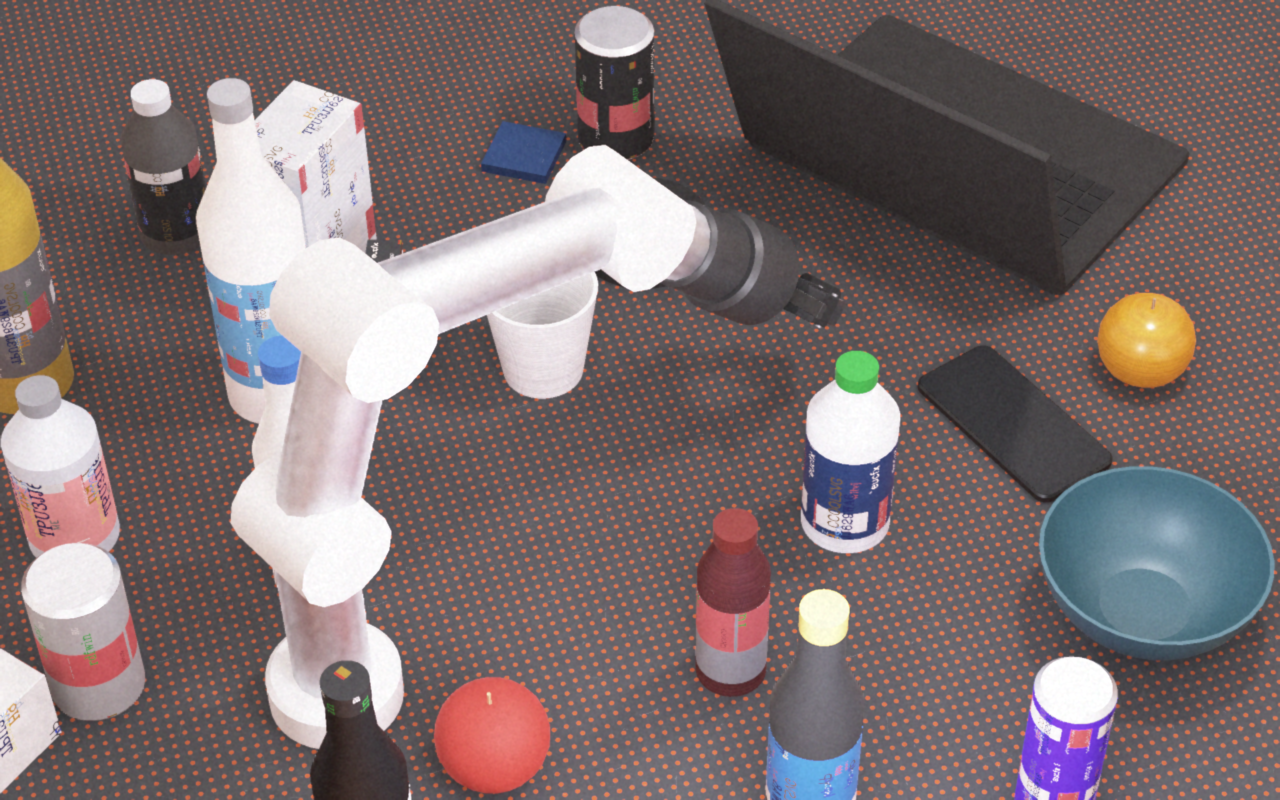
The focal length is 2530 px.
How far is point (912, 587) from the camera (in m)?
1.845
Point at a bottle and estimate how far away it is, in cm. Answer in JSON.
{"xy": [816, 710], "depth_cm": 157.4}
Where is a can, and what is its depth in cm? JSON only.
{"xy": [1067, 731], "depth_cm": 160.9}
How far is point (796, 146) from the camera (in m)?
2.125
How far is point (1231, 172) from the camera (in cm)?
215.5
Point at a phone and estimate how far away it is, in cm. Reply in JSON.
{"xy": [1014, 423], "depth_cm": 194.5}
